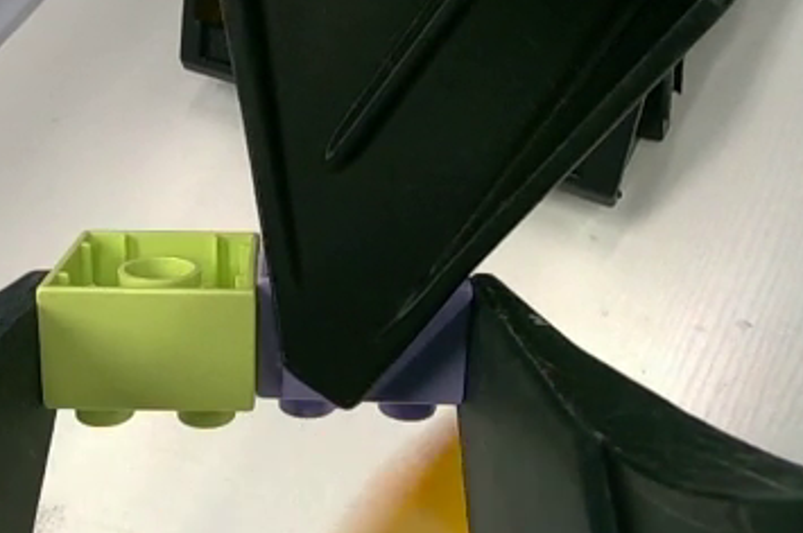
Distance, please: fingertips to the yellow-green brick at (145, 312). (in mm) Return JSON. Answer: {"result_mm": 26}
